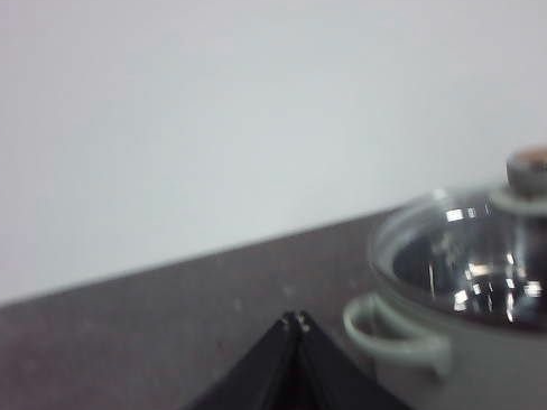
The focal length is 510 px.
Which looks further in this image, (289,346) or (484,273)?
(484,273)

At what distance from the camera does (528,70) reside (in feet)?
2.764

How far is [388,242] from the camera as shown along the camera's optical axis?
37.3 centimetres

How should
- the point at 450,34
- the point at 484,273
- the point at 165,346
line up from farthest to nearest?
1. the point at 450,34
2. the point at 165,346
3. the point at 484,273

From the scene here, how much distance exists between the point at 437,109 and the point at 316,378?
2.639 ft

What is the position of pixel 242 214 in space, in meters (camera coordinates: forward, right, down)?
(0.816, -0.049, 0.015)

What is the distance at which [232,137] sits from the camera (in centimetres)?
77.5

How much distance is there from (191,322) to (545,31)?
72.1cm

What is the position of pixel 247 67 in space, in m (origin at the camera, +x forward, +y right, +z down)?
(0.750, -0.038, -0.199)

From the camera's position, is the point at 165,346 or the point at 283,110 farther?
the point at 283,110

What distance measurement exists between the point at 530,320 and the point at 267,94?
1.915 ft

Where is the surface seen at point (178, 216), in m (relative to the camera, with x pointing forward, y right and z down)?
(0.794, -0.146, 0.019)

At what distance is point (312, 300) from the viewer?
23.33 inches

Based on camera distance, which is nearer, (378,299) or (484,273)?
(378,299)

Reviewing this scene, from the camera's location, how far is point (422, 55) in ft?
2.614

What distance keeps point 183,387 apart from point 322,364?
1.378ft

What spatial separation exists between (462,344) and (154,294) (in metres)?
0.505

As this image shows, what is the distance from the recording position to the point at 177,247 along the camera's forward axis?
808mm

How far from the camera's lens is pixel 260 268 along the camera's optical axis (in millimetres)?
709

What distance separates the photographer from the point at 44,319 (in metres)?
0.684

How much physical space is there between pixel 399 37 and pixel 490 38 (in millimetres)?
157

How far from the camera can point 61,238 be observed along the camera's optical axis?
764mm

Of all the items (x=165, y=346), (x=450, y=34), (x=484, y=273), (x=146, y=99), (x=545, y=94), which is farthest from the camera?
(x=545, y=94)
